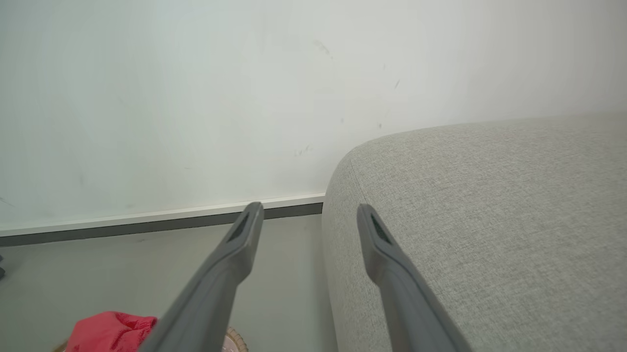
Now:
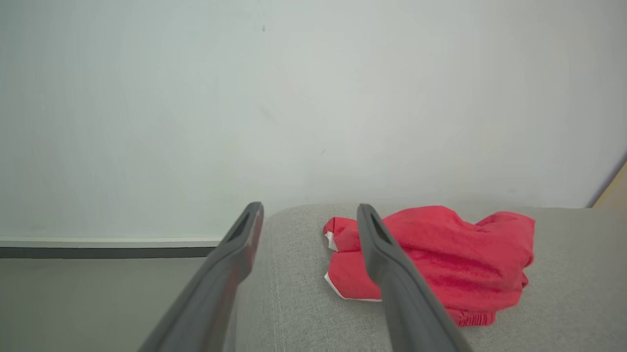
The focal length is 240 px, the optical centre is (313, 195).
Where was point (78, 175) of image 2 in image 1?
[151, 152]
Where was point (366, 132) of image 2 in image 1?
[441, 45]
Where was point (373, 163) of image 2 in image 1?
[452, 85]
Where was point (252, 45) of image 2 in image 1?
out of view
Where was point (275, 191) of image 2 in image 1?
[338, 139]
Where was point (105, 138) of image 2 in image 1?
[166, 109]
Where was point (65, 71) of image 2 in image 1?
[116, 44]
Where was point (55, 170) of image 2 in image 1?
[131, 150]
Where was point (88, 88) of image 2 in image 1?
[141, 58]
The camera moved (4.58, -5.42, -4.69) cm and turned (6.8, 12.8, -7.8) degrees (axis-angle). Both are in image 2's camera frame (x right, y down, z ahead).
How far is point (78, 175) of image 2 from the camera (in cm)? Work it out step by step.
Same point in image 1: (151, 152)
Lens distortion: too large to triangulate
Depth ~ 51.8 cm
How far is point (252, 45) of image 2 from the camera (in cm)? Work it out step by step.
Same point in image 1: out of view, so can't triangulate
Depth ~ 46.1 cm
